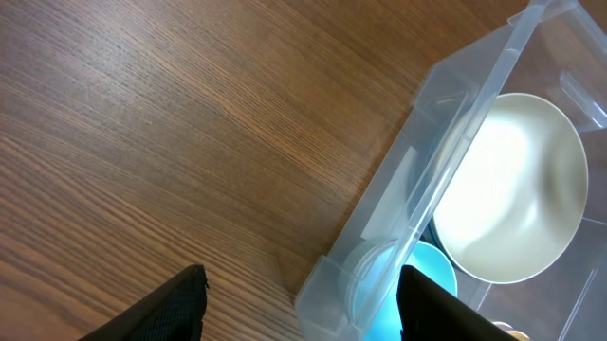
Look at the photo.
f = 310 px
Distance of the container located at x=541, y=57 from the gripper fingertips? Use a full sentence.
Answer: From the fingertips, the distance to the container comes to 0.336 m.
